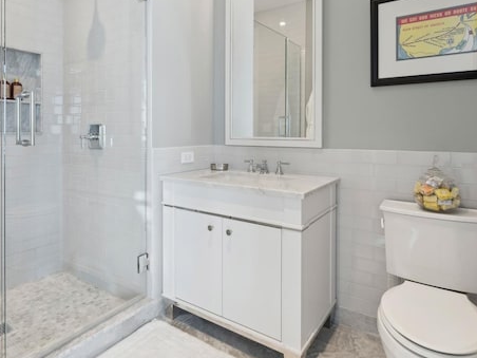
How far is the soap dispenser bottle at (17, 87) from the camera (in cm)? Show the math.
Edges: (15, 78), (15, 99)
Physical span: about 12.9 cm
Span in pixels = 99 - 78 = 21 px
Focal length: about 320 px
Distance = focal length * physical span / span in pixels = 320 * 12.9 / 21 = 196.6 cm
